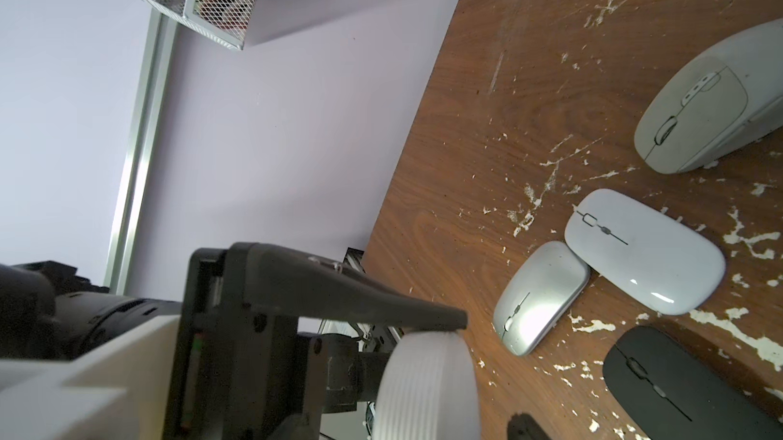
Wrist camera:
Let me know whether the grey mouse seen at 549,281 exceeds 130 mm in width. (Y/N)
N

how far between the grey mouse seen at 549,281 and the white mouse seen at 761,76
Straight line: 178 mm.

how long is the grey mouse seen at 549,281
That's around 101 mm.

